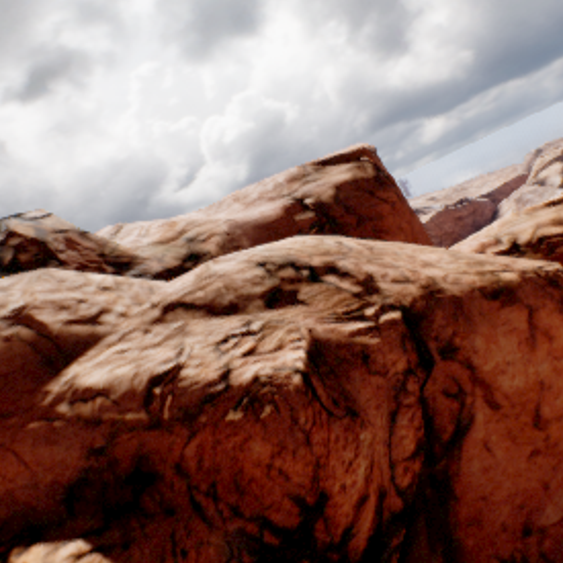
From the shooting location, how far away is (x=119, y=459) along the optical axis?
1447 centimetres

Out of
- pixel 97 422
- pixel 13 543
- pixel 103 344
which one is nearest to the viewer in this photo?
pixel 13 543

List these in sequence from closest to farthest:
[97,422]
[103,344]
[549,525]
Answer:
[97,422]
[103,344]
[549,525]

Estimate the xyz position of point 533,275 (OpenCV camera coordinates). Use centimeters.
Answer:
(817, -23, 2099)

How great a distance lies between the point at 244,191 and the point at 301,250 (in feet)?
31.1

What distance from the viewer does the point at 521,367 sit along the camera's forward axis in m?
19.3

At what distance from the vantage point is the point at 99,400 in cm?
1518

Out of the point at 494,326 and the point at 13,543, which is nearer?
the point at 13,543

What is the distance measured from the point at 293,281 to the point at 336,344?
3.00m

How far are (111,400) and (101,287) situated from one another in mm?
4915

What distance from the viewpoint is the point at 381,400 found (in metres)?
15.8

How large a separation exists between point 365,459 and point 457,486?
4.37m

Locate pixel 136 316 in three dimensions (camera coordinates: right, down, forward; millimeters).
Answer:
(-3920, 900, 18058)

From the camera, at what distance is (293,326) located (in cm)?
1658

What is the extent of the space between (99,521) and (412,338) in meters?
8.75

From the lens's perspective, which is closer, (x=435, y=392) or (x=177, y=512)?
(x=177, y=512)

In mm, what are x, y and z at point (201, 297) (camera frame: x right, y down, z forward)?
(-2181, 411, 18272)

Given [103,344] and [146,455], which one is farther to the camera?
[103,344]

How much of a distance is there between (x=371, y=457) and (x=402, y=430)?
155cm

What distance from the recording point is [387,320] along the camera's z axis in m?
17.4

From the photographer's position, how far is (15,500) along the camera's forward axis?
1418 cm

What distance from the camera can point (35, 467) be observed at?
14.4m

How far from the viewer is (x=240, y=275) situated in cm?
1881
